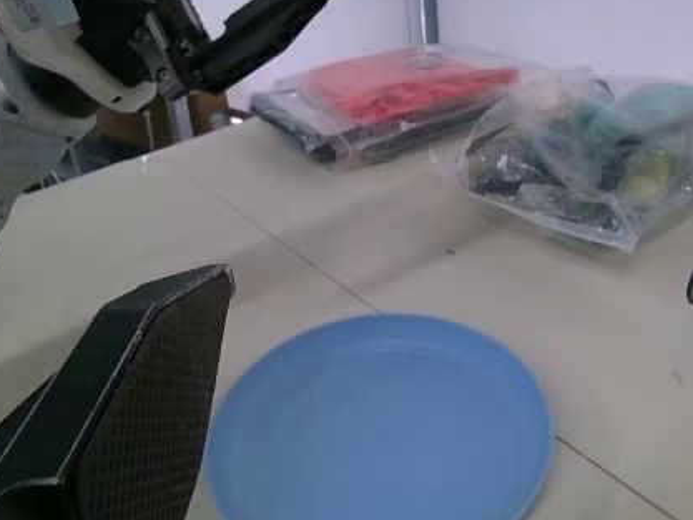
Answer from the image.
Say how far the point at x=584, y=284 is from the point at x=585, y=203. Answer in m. 0.062 m
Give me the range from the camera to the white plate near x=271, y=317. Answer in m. No white plate in this image
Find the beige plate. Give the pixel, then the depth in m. Beige plate not found
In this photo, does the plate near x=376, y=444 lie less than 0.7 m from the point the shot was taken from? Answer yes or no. Yes
